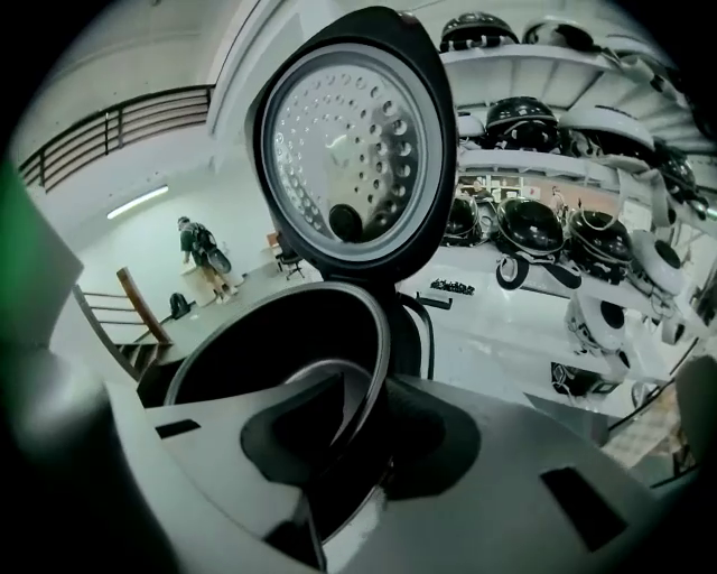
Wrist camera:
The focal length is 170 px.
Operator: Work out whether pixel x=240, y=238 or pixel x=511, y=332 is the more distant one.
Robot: Pixel x=240, y=238 is the farther one.
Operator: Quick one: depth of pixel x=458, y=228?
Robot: Looks like 76.6 cm.
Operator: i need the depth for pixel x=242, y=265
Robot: I'd say 350.5 cm.
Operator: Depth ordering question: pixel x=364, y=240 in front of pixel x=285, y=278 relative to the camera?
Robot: Yes.
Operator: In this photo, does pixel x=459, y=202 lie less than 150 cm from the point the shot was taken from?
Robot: Yes.
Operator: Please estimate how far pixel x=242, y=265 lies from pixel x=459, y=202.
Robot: I'd say 434.5 cm.
